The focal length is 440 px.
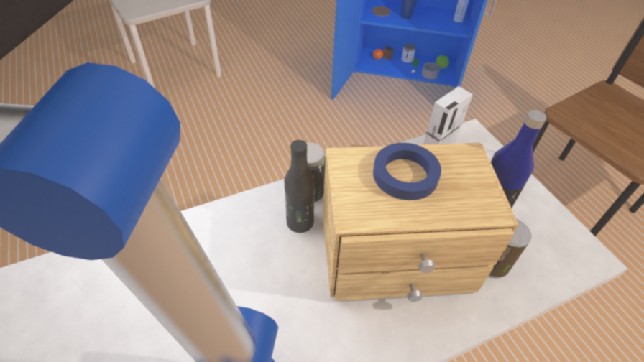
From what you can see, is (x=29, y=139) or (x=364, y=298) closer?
(x=29, y=139)

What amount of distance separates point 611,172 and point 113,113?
2407mm

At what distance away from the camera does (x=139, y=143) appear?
303 millimetres

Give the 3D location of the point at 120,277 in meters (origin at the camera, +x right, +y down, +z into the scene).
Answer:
(-0.173, 0.083, 0.381)

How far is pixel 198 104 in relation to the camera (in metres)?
2.398

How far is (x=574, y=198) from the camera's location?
79.96 inches

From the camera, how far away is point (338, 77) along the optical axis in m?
2.404

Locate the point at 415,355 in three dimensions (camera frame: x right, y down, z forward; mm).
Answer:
(165, 307, 781)

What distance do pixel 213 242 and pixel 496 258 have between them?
0.550 metres

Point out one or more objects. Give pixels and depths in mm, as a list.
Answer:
- box [448,117]: 989 mm
- bottle [299,190]: 840 mm

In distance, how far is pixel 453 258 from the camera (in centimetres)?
74.9

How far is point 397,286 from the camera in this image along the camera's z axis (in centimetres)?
81.2

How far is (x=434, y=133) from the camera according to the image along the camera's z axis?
3.412 ft

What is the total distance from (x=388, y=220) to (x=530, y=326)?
121.9 centimetres

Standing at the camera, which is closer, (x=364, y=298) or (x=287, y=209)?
(x=364, y=298)

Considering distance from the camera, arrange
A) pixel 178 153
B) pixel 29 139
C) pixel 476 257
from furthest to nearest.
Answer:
pixel 178 153
pixel 476 257
pixel 29 139

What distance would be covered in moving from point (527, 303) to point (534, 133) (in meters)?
0.330

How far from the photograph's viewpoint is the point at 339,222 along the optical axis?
703mm
